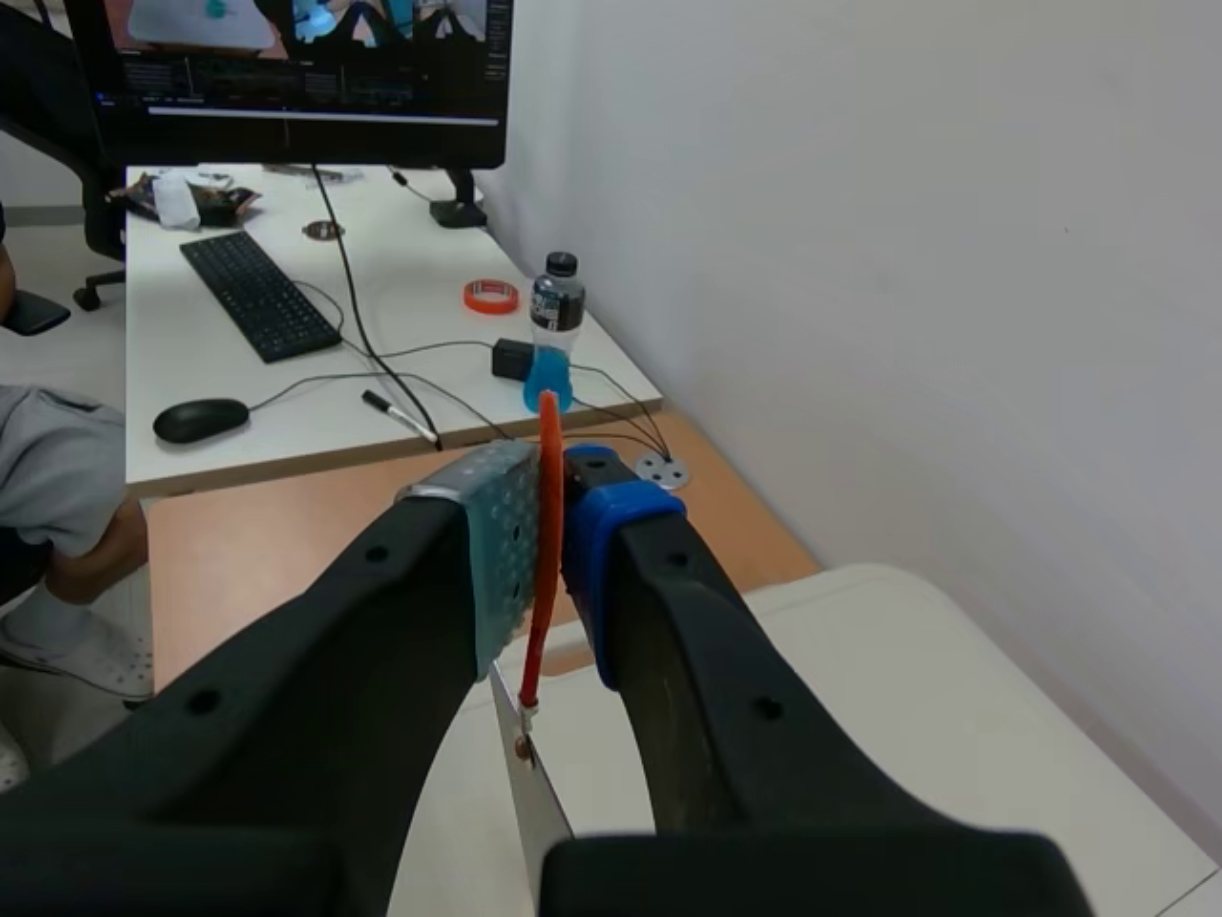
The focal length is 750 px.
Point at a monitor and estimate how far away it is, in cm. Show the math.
Pixel: (308, 79)
Endpoints: (84, 86), (508, 86)
Size in the image = 508 - 84 = 424 px
Physical size: about 61.4 cm
Depth = focal length * physical size / size in the image = 750 * 61.4 / 424 = 108.6 cm
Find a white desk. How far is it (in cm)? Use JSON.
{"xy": [411, 287], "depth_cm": 128.2}
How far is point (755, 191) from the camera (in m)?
0.896
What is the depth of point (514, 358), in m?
1.080
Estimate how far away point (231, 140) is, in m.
1.150
